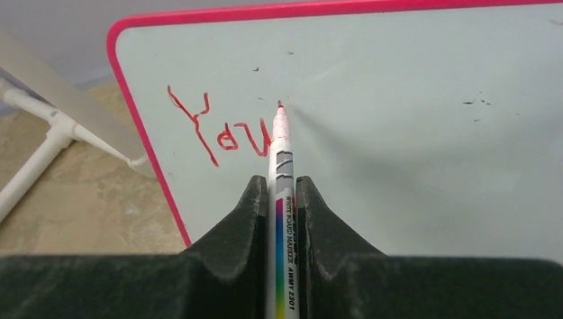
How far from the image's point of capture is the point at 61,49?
62.5cm

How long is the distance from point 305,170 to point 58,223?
1.415 ft

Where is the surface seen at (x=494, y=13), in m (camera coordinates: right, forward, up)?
(0.080, 0.143, 0.055)

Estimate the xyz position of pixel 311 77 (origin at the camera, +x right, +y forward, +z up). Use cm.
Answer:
(1.4, 18.9, 4.0)

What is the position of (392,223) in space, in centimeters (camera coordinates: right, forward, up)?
(6.2, 22.0, -3.6)

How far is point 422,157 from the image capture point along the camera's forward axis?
0.19 m

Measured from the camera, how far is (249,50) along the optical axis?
0.19 meters

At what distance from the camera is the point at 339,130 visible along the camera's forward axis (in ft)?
0.66

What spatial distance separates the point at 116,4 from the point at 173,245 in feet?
1.20

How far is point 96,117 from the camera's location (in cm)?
39.1

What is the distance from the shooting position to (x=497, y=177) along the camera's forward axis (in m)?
0.18

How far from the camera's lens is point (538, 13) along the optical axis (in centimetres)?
13.7

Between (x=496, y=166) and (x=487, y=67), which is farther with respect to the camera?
(x=496, y=166)

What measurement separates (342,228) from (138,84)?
0.18 meters

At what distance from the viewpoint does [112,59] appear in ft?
0.77

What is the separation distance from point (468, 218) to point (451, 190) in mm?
19

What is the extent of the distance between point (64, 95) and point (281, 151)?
0.29 metres

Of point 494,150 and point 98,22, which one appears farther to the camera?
point 98,22

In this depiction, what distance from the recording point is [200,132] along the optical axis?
241 mm

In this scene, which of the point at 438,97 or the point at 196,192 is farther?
the point at 196,192

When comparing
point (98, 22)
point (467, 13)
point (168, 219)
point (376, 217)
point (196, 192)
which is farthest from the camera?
point (98, 22)

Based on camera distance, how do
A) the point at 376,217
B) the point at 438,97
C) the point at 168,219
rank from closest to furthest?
the point at 438,97
the point at 376,217
the point at 168,219
